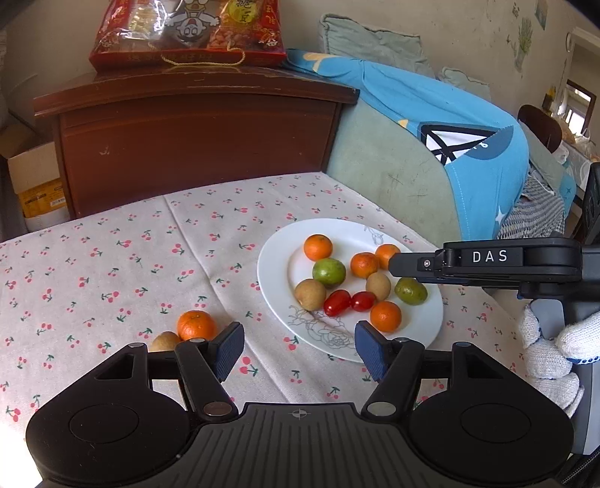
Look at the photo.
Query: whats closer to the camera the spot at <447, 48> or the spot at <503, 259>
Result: In the depth comparison of the spot at <447, 48> and the spot at <503, 259>, the closer one is the spot at <503, 259>.
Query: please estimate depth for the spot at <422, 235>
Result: From the viewpoint of this photo, the spot at <422, 235> is 0.383 m away.
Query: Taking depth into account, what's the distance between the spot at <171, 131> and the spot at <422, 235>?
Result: The actual distance between the spot at <171, 131> and the spot at <422, 235> is close to 0.380 m.
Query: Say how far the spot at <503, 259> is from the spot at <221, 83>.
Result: The distance of the spot at <503, 259> from the spot at <221, 83> is about 0.352 m.
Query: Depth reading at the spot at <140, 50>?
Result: The range from the camera to the spot at <140, 50> is 0.338 m.
